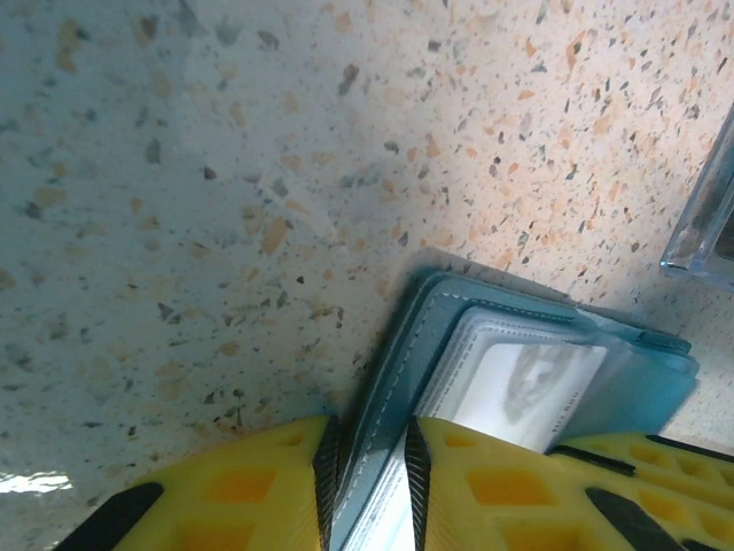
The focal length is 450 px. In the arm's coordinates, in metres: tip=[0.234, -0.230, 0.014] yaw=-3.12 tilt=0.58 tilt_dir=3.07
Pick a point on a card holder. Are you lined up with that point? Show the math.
Card holder: pixel (424, 333)
Where the gripper would land: (371, 437)
Error right in the image ≈ 0.012 m
Error up in the image ≈ 0.022 m
Image right, in the arm's axes = (cos(yaw), sin(yaw)) = (cos(-3.12), sin(-3.12)) = (-1.000, -0.022)
Image up, in the arm's axes = (-sin(yaw), cos(yaw)) = (0.022, -1.000)
Move = error right * image right + error up * image up = 0.012 * (-1.000, -0.022) + 0.022 * (0.022, -1.000) = (-0.012, -0.022) m
Target = tip + move = (0.234, -0.230) + (-0.012, -0.022) = (0.222, -0.252) m
Length of the move = sqrt((-0.012)^2 + (-0.022)^2) = 0.025 m
Lined up (within 0.02 m)? 0.025 >= 0.02, so no
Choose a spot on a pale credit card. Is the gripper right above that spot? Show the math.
Pale credit card: pixel (522, 385)
Where the gripper would land: (371, 437)
Error right in the image ≈ 0.040 m
Error up in the image ≈ -0.002 m
Image right, in the arm's axes = (cos(yaw), sin(yaw)) = (cos(-3.12), sin(-3.12)) = (-1.000, -0.022)
Image up, in the arm's axes = (-sin(yaw), cos(yaw)) = (0.022, -1.000)
Move = error right * image right + error up * image up = 0.040 * (-1.000, -0.022) + (-0.002) * (0.022, -1.000) = (-0.040, 0.001) m
Target = tip + move = (0.234, -0.230) + (-0.040, 0.001) = (0.194, -0.229) m
Length of the move = sqrt((-0.040)^2 + 0.001^2) = 0.040 m
Lined up (within 0.02 m)? 0.040 >= 0.02, so no
